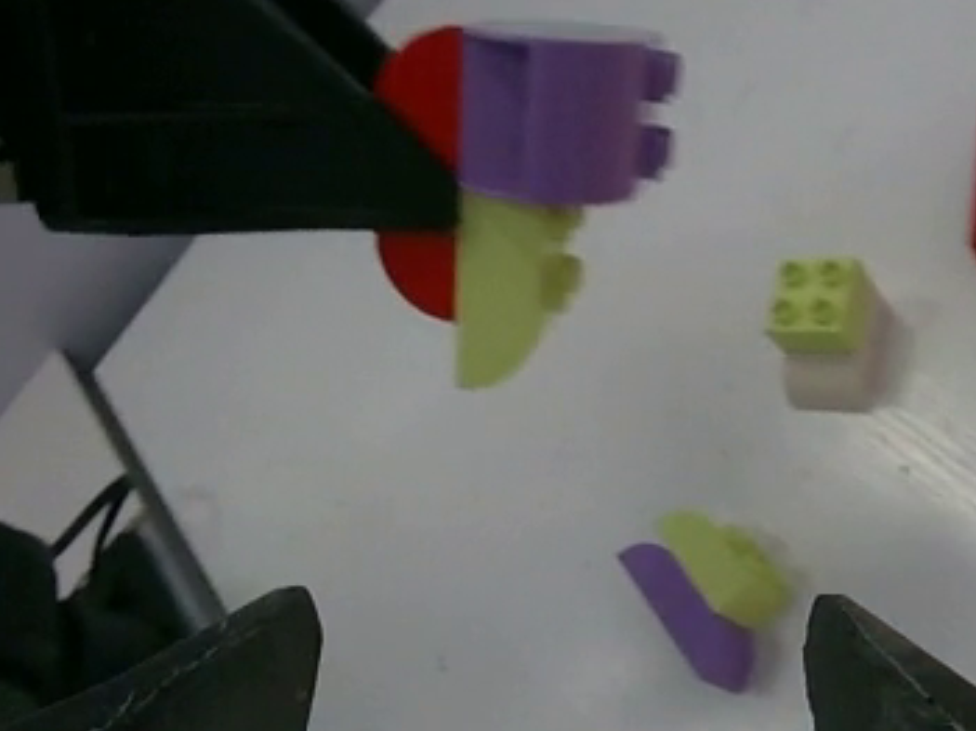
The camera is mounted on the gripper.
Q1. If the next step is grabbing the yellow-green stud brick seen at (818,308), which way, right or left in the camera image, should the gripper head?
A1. right

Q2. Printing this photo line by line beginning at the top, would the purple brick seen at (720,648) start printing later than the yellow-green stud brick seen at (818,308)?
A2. yes

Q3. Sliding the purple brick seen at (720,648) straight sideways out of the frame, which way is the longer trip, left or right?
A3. left

